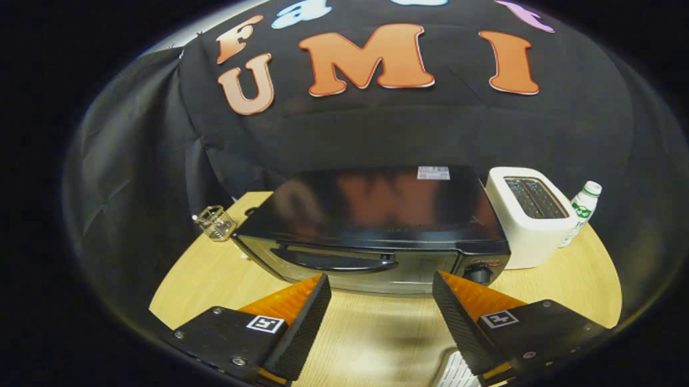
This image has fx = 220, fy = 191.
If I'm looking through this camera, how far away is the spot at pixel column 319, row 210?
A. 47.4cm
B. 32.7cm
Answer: B. 32.7cm
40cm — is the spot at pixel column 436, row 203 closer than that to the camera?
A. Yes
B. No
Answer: A. Yes
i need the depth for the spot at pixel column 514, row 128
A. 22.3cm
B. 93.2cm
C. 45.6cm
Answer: C. 45.6cm
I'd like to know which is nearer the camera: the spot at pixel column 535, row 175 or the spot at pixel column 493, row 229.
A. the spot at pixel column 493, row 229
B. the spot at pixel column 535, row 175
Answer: A. the spot at pixel column 493, row 229
